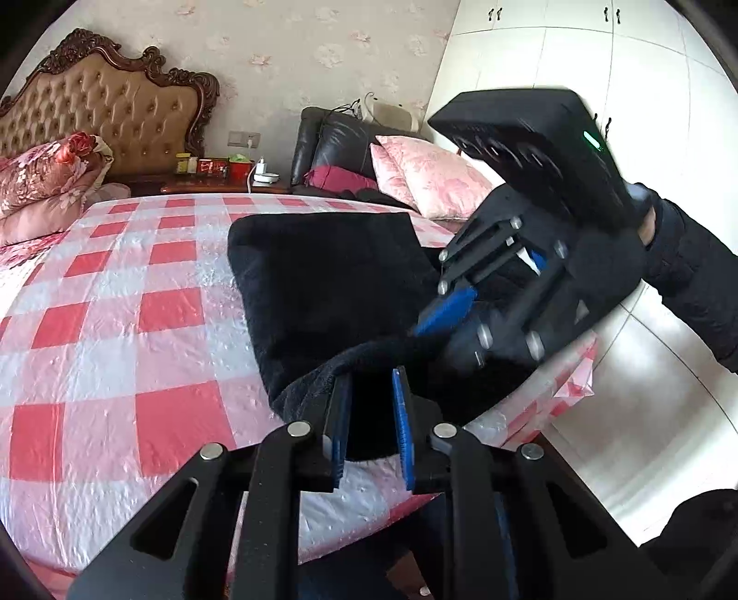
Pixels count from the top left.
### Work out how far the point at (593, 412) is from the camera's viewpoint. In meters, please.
0.86

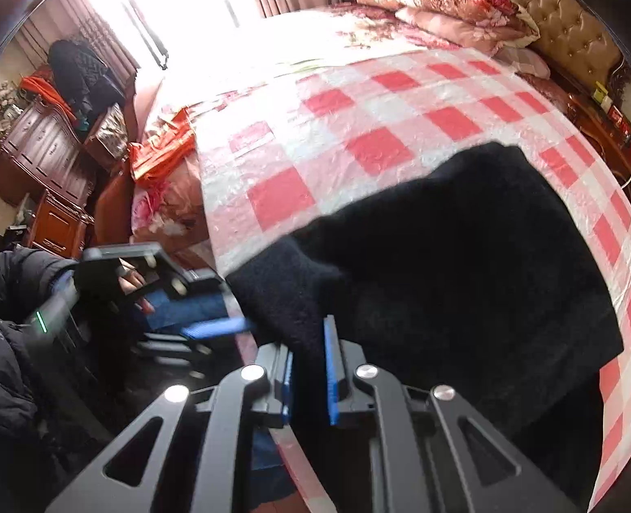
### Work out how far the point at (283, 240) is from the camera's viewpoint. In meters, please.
0.19

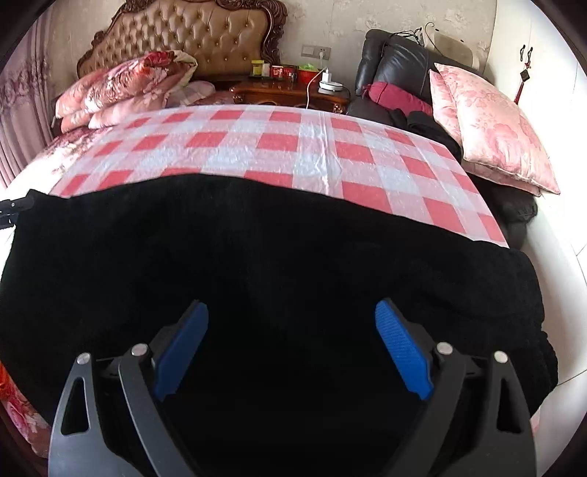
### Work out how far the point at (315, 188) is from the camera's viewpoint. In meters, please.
0.25

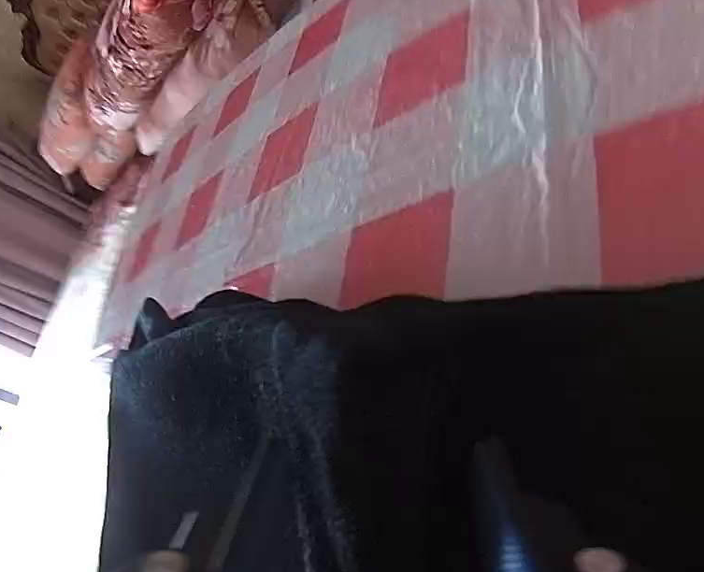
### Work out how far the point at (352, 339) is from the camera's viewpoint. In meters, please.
0.14

